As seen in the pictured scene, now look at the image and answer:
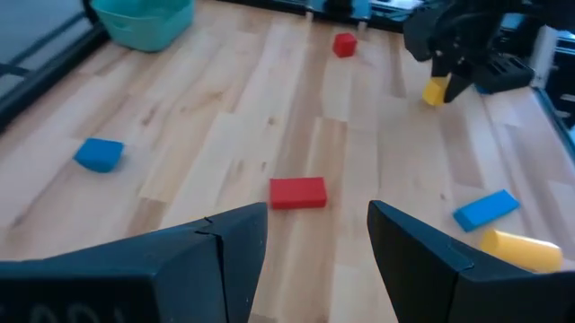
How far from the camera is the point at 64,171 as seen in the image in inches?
12.35

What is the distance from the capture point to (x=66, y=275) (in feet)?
0.117

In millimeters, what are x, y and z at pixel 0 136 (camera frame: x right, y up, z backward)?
(-335, 32, -334)

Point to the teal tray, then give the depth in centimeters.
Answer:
[143, 21], 42.0 centimeters

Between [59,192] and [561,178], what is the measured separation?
604 millimetres

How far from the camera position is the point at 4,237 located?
265mm

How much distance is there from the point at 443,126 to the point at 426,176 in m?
0.108

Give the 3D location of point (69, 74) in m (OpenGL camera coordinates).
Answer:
(-0.317, 0.130, -0.413)

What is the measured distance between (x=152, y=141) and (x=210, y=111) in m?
0.085

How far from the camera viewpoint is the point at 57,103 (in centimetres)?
37.6

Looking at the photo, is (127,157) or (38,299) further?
(127,157)

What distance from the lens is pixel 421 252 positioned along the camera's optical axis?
2.72 inches

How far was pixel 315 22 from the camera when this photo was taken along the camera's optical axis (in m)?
0.582

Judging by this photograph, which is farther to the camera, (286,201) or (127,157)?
(127,157)

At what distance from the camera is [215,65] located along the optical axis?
46.0 cm

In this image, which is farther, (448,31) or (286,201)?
(448,31)

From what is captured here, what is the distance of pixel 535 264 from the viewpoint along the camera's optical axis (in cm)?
27.9

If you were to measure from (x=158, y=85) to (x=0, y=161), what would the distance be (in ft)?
0.645
